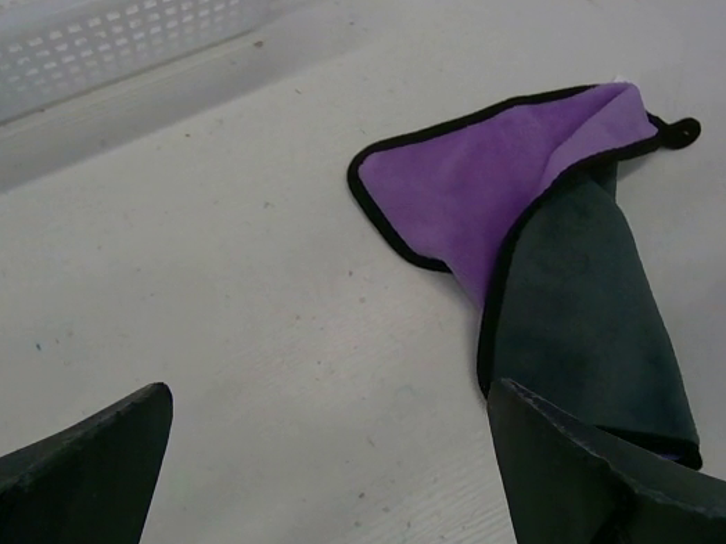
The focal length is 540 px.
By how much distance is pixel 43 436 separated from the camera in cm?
29.0

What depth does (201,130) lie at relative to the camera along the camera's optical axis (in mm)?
362

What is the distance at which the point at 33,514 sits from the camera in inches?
3.16

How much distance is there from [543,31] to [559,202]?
0.543 feet

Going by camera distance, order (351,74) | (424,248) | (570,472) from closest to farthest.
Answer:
1. (570,472)
2. (424,248)
3. (351,74)

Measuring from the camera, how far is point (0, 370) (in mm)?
298

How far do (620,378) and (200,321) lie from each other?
0.25m

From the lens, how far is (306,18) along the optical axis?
403 mm

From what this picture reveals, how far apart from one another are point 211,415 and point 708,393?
0.32 meters

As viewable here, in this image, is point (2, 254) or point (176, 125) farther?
point (176, 125)

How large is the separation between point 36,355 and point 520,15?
41.8 centimetres

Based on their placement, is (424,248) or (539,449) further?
(424,248)

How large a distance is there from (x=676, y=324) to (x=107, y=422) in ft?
1.22

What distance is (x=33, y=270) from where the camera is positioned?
31.7 cm

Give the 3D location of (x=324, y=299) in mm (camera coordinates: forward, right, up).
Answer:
(337, -24, -17)

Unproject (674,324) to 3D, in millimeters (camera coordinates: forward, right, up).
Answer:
(366, 213, -36)

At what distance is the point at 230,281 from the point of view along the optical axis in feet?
1.09

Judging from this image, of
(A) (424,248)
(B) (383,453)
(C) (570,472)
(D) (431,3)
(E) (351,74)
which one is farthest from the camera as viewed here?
(D) (431,3)

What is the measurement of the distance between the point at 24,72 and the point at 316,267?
0.20 metres

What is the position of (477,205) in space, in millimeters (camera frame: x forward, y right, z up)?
(367, 77, 45)

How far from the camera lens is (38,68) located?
30.2 centimetres

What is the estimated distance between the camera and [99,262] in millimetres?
324

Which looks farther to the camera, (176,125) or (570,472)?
(176,125)
